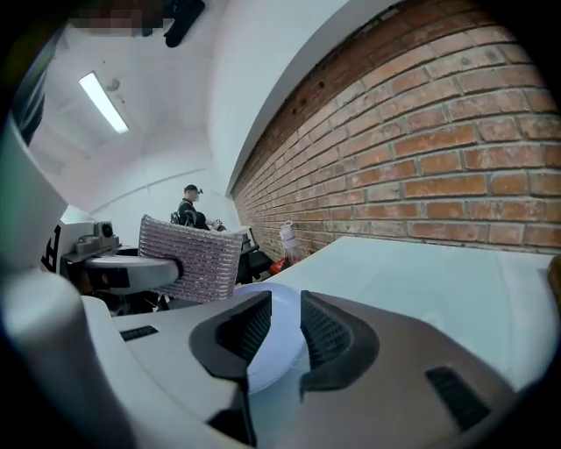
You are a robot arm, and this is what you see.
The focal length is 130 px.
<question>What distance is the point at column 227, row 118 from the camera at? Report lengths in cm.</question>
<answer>96.8 cm</answer>
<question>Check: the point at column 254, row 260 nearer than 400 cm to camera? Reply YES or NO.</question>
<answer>YES</answer>
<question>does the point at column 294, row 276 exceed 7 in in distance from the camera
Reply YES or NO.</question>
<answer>YES</answer>
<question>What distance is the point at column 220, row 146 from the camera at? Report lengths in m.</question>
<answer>1.491 m</answer>
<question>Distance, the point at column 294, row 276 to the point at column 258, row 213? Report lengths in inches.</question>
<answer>47.0 in</answer>
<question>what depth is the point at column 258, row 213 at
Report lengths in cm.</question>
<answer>148.3 cm</answer>
